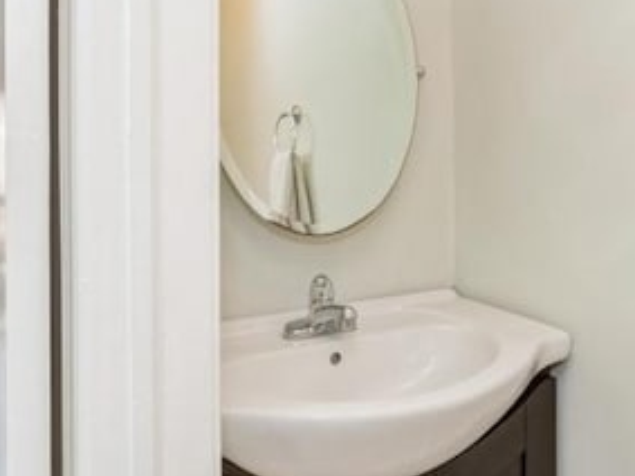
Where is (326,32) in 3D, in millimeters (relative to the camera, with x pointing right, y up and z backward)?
(19, 417, -1335)

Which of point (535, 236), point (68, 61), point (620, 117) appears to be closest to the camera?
point (68, 61)

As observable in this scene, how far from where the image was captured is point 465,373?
125cm

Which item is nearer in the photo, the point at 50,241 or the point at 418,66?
the point at 50,241

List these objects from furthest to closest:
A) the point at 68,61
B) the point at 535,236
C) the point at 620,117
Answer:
the point at 535,236 > the point at 620,117 > the point at 68,61

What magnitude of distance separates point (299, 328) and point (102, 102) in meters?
0.81

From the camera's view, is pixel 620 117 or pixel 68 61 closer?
pixel 68 61

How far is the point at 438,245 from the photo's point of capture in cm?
150

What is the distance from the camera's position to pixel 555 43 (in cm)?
117

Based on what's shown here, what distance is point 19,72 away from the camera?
0.55m

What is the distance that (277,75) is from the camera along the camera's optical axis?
4.25ft

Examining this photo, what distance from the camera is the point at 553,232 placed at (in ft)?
4.02

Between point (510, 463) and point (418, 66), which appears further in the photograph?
point (418, 66)

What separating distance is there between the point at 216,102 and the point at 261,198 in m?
0.74

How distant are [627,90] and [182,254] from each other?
0.83 m

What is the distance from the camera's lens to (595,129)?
1113mm

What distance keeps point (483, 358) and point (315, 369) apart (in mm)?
296

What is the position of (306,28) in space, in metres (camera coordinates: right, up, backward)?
(-0.02, 0.42, -1.32)

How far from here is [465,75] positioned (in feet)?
4.65

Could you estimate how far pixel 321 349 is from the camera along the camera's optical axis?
124cm

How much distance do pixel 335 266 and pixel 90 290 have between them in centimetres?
89

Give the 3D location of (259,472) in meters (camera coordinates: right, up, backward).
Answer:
(-0.07, -0.30, -0.92)

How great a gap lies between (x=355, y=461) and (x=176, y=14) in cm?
64
